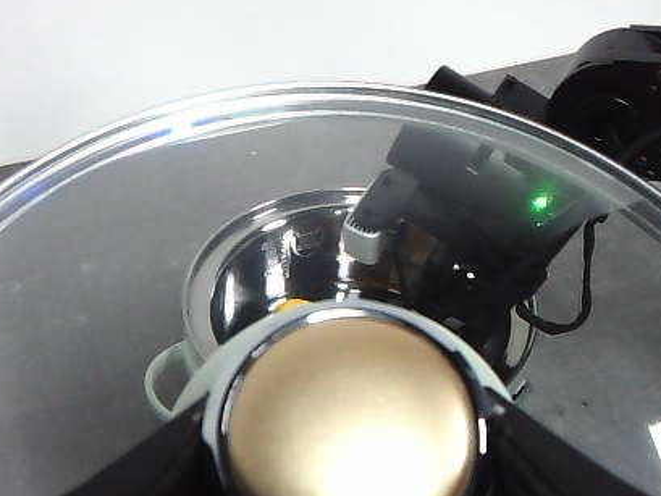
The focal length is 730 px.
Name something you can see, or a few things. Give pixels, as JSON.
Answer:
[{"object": "glass lid", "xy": [63, 298]}, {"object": "pot", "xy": [243, 281]}]

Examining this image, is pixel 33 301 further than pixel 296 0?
No

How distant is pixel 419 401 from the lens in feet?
0.347

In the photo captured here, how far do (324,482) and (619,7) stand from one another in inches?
44.05

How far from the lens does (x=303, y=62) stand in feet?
2.981

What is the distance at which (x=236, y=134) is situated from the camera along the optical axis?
226 millimetres

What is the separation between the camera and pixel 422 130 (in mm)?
230

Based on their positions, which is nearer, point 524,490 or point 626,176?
point 524,490

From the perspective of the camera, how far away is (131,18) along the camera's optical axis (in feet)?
2.560

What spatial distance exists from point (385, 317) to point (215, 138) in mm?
124

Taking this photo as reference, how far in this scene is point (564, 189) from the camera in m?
0.220

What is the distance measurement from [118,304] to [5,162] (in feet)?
1.089

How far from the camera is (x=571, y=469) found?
97mm

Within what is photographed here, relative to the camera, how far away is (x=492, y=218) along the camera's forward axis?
308 millimetres

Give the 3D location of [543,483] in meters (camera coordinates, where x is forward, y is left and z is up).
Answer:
(0.093, -0.027, -0.030)

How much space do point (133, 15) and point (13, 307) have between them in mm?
366

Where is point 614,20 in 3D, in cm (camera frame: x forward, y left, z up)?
(108.2, -41.8, 33.5)

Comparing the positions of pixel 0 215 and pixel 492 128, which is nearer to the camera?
pixel 0 215
